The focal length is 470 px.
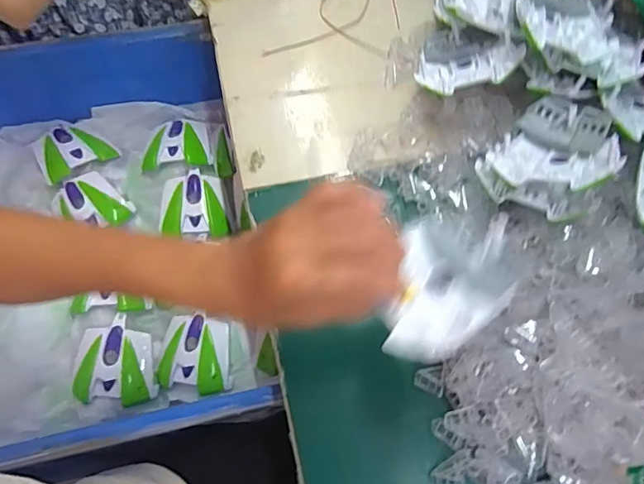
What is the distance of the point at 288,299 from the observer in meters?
0.275

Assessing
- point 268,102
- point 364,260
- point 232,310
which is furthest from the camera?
point 268,102

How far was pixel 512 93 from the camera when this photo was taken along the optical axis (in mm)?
489

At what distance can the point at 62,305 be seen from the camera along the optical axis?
608mm

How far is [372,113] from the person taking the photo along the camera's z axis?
494mm

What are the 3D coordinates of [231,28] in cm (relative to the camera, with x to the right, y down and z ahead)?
(-9.9, -23.6, 55.6)

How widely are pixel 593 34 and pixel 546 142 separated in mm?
123

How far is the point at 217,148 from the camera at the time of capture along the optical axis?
70.6 centimetres

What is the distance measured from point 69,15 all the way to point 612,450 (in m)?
0.795

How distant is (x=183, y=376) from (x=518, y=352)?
15.27 inches

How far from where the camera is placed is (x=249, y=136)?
496mm

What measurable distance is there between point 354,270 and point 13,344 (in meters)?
0.500

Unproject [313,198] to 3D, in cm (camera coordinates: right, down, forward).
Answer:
(-0.4, -2.5, 28.9)

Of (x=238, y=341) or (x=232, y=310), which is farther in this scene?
(x=238, y=341)

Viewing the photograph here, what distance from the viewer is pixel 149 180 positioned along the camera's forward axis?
2.242 feet

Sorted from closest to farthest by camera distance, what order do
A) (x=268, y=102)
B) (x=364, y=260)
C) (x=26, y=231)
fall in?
(x=364, y=260) → (x=26, y=231) → (x=268, y=102)

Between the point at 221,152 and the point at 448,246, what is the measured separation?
0.465m

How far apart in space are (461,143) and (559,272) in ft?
0.544

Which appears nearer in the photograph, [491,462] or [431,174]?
[491,462]

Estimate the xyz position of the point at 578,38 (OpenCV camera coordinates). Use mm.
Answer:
(246, -193, 443)

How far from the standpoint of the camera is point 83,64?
0.644 metres

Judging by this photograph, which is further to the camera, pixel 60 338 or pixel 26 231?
pixel 60 338

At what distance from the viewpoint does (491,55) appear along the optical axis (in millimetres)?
472
